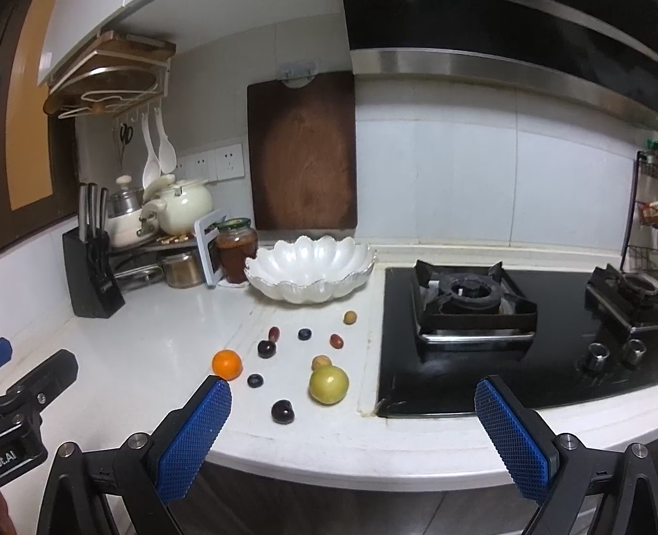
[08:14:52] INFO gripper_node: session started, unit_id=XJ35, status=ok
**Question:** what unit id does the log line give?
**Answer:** the unit id in the log is XJ35.

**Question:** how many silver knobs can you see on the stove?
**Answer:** there are two silver knobs on the stove.

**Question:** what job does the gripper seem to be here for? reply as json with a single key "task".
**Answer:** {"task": "picking up the loose fruit from the counter, probably to put it in the white bowl"}

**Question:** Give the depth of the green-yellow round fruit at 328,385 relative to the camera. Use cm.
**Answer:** Roughly 32.7 cm from the viewpoint.

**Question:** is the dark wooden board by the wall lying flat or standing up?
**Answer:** standing upright

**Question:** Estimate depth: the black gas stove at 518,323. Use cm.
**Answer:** Its depth is about 39.4 cm.

